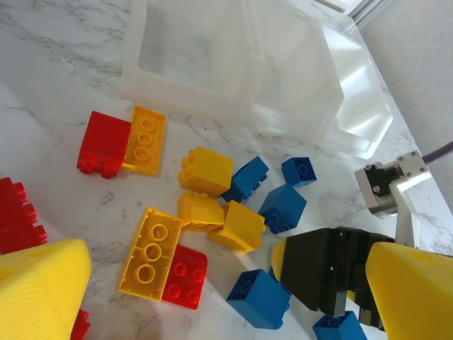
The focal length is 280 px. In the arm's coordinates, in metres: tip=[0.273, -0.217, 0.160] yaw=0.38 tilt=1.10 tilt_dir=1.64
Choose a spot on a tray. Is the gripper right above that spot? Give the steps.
Tray: pixel (251, 64)
Going straight down, the gripper lands at: (132, 285)
Error right in the picture ≈ 0.066 m
Error up in the picture ≈ 0.203 m
Picture right, in the arm's axes = (cos(yaw), sin(yaw)) = (cos(0.38), sin(0.38)) = (0.929, 0.371)
Picture up, in the arm's axes = (-sin(yaw), cos(yaw)) = (-0.371, 0.929)
Move = error right × picture right + error up × picture up = 0.066 × (0.929, 0.371) + 0.203 × (-0.371, 0.929) = (-0.014, 0.213) m
Target = tip + move = (0.273, -0.217) + (-0.014, 0.213) = (0.259, -0.004) m
Distance to move = √((-0.014)² + 0.213²) = 0.213 m
Lined up (within 0.02 m)? 0.213 ≥ 0.02, so no
